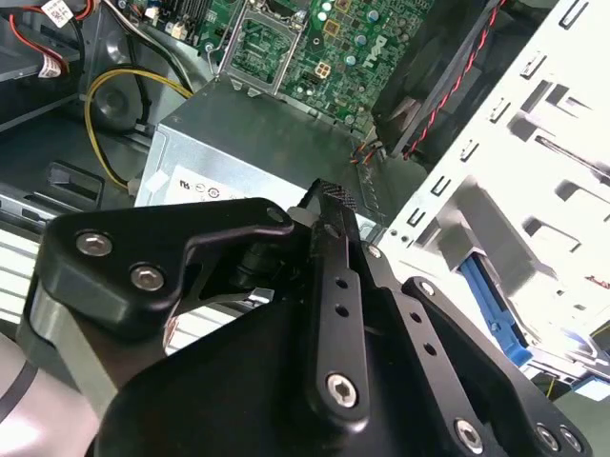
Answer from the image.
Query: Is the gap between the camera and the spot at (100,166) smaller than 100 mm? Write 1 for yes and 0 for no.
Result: 0
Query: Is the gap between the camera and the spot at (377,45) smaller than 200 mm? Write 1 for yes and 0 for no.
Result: 0
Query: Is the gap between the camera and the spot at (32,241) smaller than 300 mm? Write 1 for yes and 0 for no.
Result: 1
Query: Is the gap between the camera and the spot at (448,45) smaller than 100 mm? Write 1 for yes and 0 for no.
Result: 0
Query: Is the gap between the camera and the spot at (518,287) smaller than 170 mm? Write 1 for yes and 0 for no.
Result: 0
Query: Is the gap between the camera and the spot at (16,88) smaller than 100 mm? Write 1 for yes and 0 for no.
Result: 0
